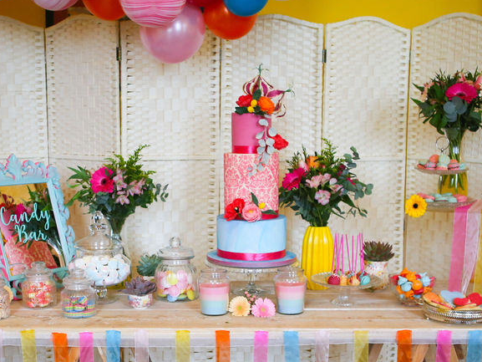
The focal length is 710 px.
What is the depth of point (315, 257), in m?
2.928
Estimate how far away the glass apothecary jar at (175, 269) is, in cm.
283.6
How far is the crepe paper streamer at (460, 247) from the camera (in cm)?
274.4
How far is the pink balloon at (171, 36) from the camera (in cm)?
294.7
